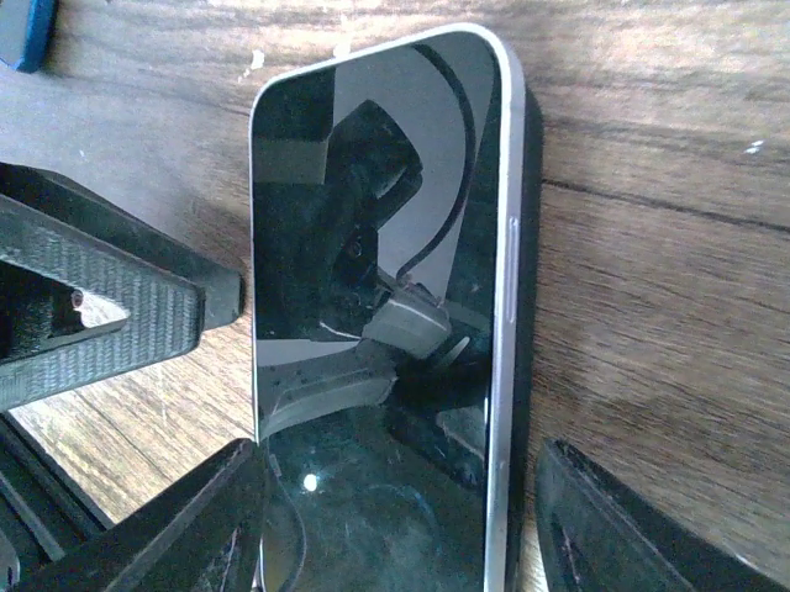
<question>What's the left-right and up-down distance between where the gripper is pointing and the phone near [396, 151]? Use a full sentence.</question>
<answer>To center the phone near [396, 151] on the tool axis, the gripper moves 0.001 m left and 0.057 m up.</answer>
<question>Find the distance between the phone near [396, 151] and the camera. Use a full sentence.</question>
<answer>Measured from the camera, the phone near [396, 151] is 0.096 m away.</answer>
